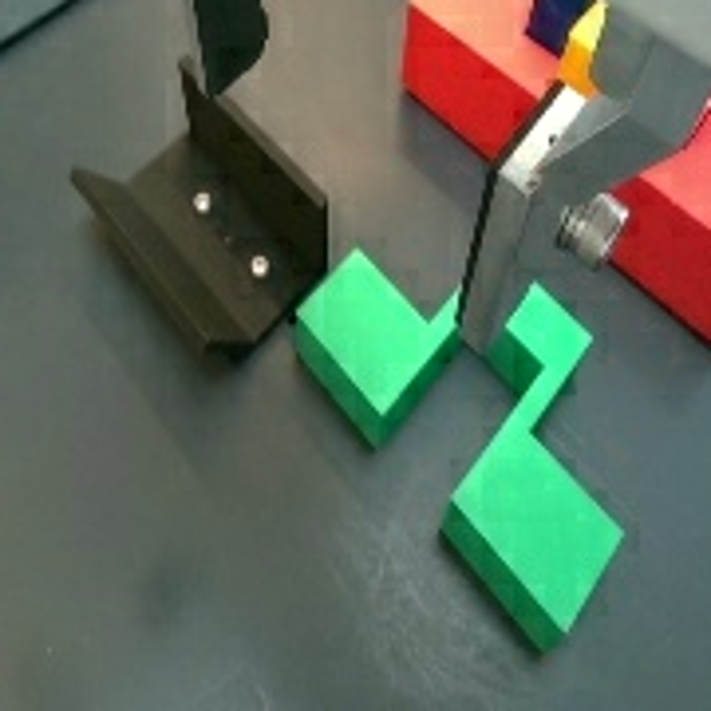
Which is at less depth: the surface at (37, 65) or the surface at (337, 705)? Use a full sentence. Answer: Of the two, the surface at (37, 65) and the surface at (337, 705), the one nearest the camera is the surface at (337, 705).
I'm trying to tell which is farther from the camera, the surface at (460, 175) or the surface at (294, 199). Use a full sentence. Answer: Looking at the surface at (460, 175) and the surface at (294, 199), the one further back is the surface at (460, 175).
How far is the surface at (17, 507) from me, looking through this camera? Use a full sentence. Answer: The surface at (17, 507) lies at roughly 292 mm from the camera.
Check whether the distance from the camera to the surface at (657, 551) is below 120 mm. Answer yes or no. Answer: no
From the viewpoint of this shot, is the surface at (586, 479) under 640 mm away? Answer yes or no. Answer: yes
